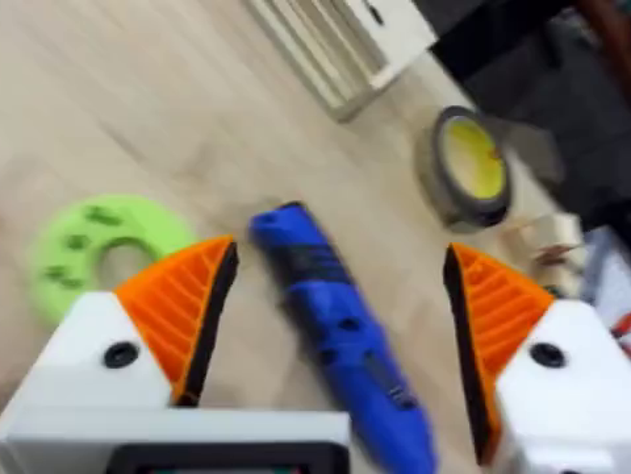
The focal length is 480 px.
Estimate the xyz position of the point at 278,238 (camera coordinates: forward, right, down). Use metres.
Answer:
(0.308, -0.024, 0.001)

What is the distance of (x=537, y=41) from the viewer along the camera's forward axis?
246.8 centimetres

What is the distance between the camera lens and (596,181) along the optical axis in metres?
2.39

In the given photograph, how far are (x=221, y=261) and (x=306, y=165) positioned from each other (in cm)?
19.1

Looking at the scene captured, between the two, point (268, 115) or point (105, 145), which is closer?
point (105, 145)

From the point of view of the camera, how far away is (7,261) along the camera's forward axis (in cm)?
25.2

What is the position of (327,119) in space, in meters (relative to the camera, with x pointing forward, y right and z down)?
(0.394, 0.010, -0.097)

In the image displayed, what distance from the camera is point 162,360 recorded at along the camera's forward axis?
163mm

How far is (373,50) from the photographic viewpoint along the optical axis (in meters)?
0.37

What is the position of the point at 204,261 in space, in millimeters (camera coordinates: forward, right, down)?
(190, -44, 10)

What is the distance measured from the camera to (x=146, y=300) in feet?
0.58

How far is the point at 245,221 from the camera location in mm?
330

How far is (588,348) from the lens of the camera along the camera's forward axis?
0.13 m

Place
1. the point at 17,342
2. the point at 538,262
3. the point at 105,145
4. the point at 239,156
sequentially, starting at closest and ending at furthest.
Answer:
the point at 17,342 → the point at 105,145 → the point at 239,156 → the point at 538,262

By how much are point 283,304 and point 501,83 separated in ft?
7.14

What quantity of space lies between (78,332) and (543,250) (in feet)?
1.33

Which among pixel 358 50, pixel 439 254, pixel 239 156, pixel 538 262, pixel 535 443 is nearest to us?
pixel 535 443

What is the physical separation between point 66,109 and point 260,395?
209mm

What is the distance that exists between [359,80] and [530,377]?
0.946 ft

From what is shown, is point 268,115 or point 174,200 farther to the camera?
point 268,115

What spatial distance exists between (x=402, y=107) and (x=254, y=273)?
0.747 feet

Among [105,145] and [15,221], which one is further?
[105,145]

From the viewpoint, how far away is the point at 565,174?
7.409 ft
